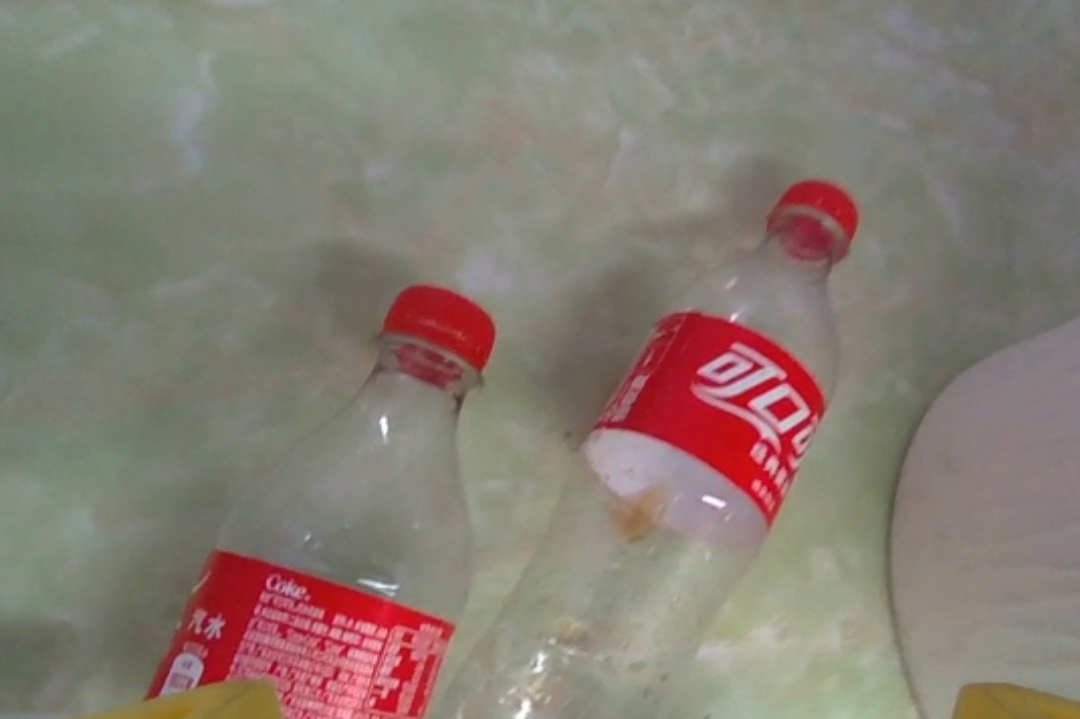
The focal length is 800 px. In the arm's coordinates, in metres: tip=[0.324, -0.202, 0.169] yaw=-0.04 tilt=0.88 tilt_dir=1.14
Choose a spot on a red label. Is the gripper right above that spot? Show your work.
Red label: at (352, 659)
Where the gripper would land: (436, 661)
Gap right in the image ≈ -0.020 m
Gap up in the image ≈ 0.000 m
Image right, in the arm's axes = (cos(yaw), sin(yaw)) = (cos(-0.04), sin(-0.04)) = (0.999, -0.040)
Image up, in the arm's axes = (-sin(yaw), cos(yaw)) = (0.040, 0.999)
Move = gap right · image right + gap up · image up = -0.020 · (0.999, -0.040) + 0.000 · (0.040, 0.999) = (-0.020, 0.001) m
Target = tip + move = (0.324, -0.202) + (-0.020, 0.001) = (0.304, -0.201) m
Distance to move = √((-0.020)² + 0.001²) = 0.02002 m
Lined up (within 0.02 m)? 0.02002 ≥ 0.02, so no
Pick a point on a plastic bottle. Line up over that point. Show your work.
Plastic bottle: at (334, 586)
Where the gripper would land: (436, 661)
Gap right in the image ≈ -0.025 m
Gap up in the image ≈ 0.015 m
Image right, in the arm's axes = (cos(yaw), sin(yaw)) = (cos(-0.04), sin(-0.04)) = (0.999, -0.040)
Image up, in the arm's axes = (-sin(yaw), cos(yaw)) = (0.040, 0.999)
Move = gap right · image right + gap up · image up = -0.025 · (0.999, -0.040) + 0.015 · (0.040, 0.999) = (-0.024, 0.016) m
Target = tip + move = (0.324, -0.202) + (-0.024, 0.016) = (0.300, -0.186) m
Distance to move = √((-0.024)² + 0.016²) = 0.029 m
Lined up before moving (within 0.02 m)? 0.029 ≥ 0.02, so no
